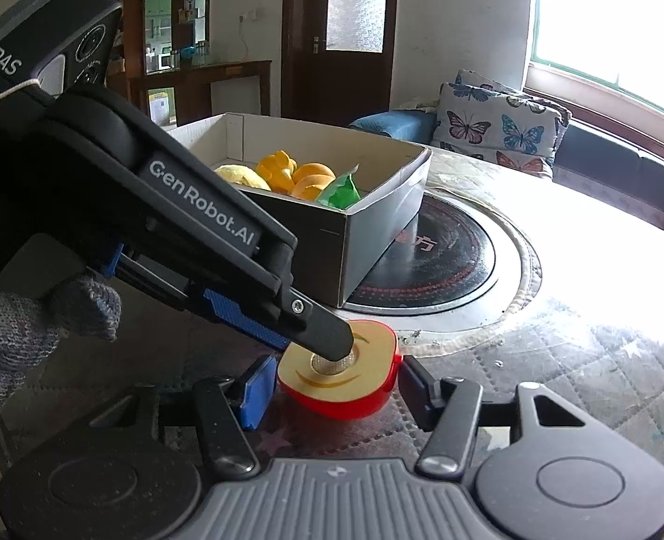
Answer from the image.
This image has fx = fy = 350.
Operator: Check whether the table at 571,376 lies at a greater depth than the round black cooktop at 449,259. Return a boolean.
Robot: false
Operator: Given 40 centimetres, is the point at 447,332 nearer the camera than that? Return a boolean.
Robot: true
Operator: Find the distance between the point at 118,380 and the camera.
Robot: That's 16.7 centimetres.
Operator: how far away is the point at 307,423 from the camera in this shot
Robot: Roughly 15.7 centimetres.
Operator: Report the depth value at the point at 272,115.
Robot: It's roughly 246.0 centimetres from the lens.
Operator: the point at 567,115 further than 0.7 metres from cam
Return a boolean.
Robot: true
